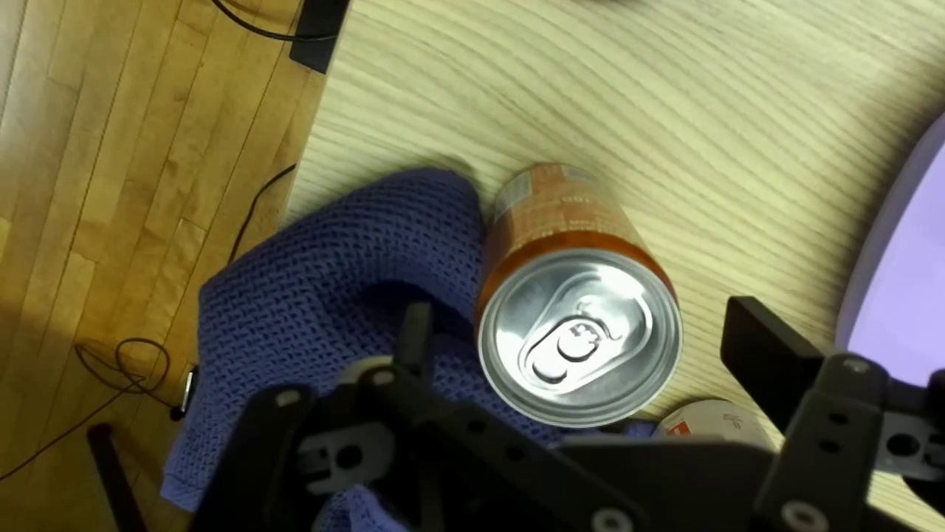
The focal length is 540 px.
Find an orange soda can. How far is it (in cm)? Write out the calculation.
Location: (576, 295)
Edges: (481, 283), (679, 313)
Size in pixels = √((679 − 481)² + (313 − 283)²) = 200 px
Real size ≈ 5.2 cm
Depth = focal length × real size ÷ size in pixels = 540 × 5.2 ÷ 200 = 14.0 cm
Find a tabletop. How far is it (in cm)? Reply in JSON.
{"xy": [413, 97], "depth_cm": 22.2}
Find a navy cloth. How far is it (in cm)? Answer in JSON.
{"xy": [339, 274], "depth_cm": 21.1}
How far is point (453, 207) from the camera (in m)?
0.218
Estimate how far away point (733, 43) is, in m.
0.207
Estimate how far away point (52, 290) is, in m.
1.068
